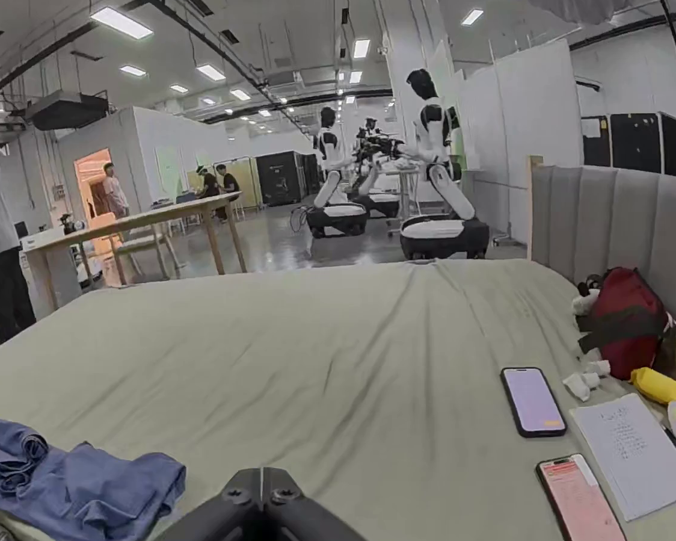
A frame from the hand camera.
Question: depth of the surface at column 495, row 153
Answer: Roughly 10.7 ft

Question: Camera-to-surface at column 104, row 143 range?
Answer: Roughly 20.0 ft

Question: Camera distance of the surface at column 412, row 440?
Answer: Roughly 1.4 ft

Question: Of the surface at column 132, row 372 and the surface at column 323, row 28, which is a longer way from the camera?
Answer: The surface at column 323, row 28

Question: How far is the surface at column 495, row 153 from the surface at column 59, row 82?
Answer: Roughly 28.2 ft

Question: Compared with the surface at column 447, row 322, is the surface at column 59, row 82 closer to the camera? Yes or no?
Answer: No

